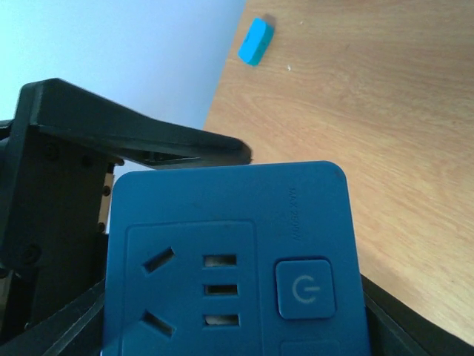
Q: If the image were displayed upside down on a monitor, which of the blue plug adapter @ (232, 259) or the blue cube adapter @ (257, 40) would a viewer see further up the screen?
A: the blue plug adapter
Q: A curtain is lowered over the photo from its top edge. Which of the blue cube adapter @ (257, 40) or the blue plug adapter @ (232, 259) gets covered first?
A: the blue cube adapter
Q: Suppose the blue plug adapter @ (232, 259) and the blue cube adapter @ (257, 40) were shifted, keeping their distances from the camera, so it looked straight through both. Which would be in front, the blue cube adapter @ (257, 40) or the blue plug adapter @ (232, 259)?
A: the blue plug adapter
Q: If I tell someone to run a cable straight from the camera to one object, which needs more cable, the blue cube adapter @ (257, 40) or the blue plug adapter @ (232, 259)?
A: the blue cube adapter
